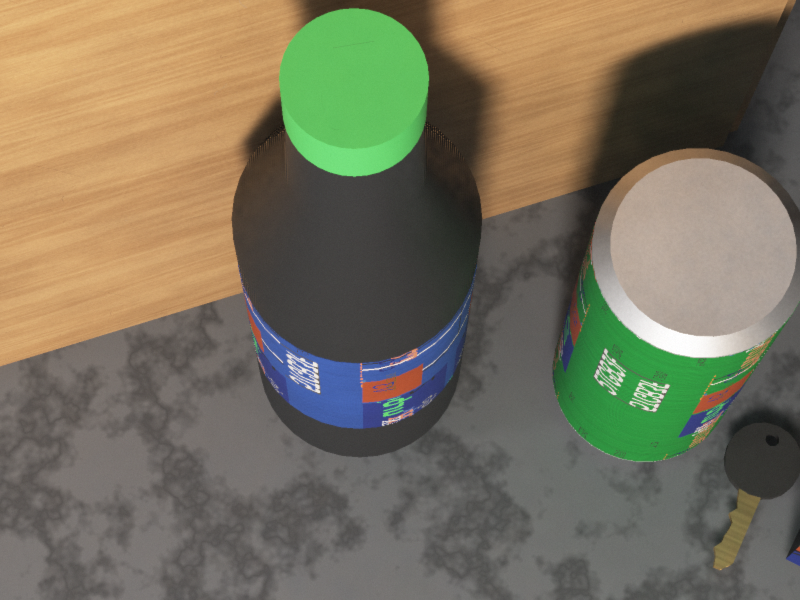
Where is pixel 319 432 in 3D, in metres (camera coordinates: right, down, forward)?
(-0.023, 0.038, 0.648)

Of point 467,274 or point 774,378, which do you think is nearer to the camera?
point 467,274

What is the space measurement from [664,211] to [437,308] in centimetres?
6.1

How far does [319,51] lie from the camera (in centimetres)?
45.8

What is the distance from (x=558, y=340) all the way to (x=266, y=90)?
0.162 meters

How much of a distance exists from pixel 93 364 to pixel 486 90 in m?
0.165

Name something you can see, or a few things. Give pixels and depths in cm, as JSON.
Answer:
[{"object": "bottle", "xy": [357, 241], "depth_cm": 50.6}, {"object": "key", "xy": [755, 479], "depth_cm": 66.7}]

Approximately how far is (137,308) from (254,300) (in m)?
0.118

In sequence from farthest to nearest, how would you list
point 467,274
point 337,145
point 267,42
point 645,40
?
1. point 645,40
2. point 467,274
3. point 267,42
4. point 337,145

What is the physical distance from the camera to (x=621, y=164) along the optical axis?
68.2 cm

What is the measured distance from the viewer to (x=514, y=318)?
68.3 centimetres

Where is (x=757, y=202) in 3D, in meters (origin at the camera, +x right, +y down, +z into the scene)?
(0.087, -0.024, 0.552)

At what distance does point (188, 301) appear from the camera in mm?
675

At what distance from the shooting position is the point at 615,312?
548mm

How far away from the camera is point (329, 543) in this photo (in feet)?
2.178

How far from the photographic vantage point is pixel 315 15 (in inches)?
19.66

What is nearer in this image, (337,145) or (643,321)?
(337,145)

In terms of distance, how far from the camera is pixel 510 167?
650 millimetres
